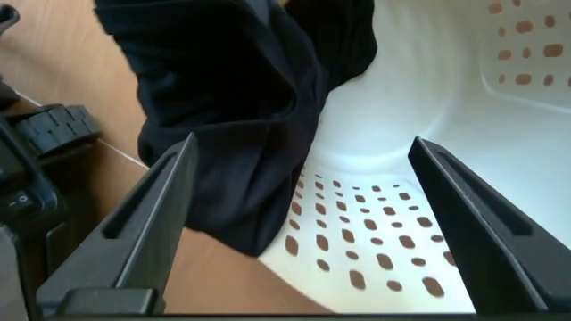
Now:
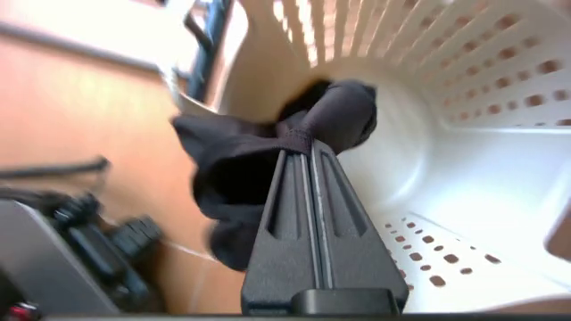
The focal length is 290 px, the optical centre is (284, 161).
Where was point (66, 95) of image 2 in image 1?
out of view
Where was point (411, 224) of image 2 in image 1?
[405, 195]
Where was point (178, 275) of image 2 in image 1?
[118, 183]
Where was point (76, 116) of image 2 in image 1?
out of view
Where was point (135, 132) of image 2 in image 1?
out of view
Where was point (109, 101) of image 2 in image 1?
out of view
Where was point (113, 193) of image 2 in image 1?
[40, 65]
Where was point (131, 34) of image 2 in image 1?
out of view
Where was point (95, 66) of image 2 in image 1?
out of view
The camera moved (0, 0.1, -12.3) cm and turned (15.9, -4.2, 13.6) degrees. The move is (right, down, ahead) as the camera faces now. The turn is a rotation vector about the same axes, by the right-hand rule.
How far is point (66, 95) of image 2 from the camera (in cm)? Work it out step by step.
Same point in image 1: out of view, so can't triangulate
Estimated depth ≈ 64.8 cm
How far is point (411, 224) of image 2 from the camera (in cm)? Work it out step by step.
Same point in image 1: (405, 195)
Lens distortion: small
Without the rotation = (405, 195) rotated by (-15.9, 4.2, -13.6) degrees = (454, 247)
Parallax in x = 454 - 411 = 43 px
Pixels from centre = 454 - 284 = 170 px
Depth = (focal length · move right - pixels from centre · move ahead) / parallax = (290 · 0 - 170 · (-12.3)) / 43 = (0 - (-2091)) / 43 = 2091 / 43 = 48.6 cm
